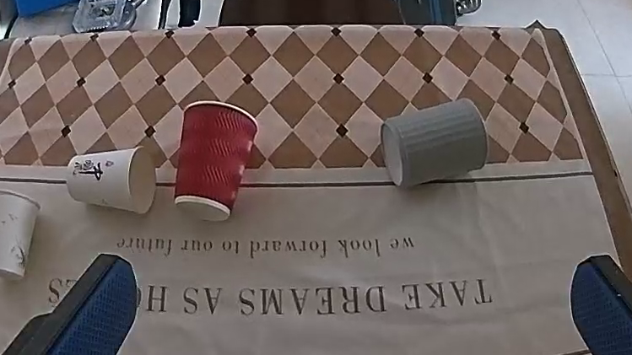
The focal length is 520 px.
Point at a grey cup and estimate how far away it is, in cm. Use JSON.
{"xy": [434, 143], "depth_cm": 55.6}
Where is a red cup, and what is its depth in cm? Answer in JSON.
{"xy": [214, 140], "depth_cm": 53.8}
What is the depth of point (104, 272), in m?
0.098
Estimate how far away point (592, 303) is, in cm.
9.8
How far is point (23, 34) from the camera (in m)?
1.111
